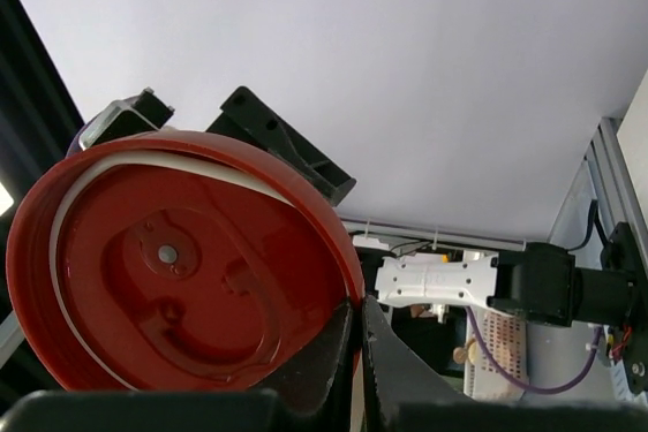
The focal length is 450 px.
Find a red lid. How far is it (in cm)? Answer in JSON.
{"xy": [198, 280], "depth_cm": 15.5}
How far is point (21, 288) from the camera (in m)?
0.147
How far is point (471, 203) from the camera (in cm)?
84.6
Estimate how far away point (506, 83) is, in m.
0.663
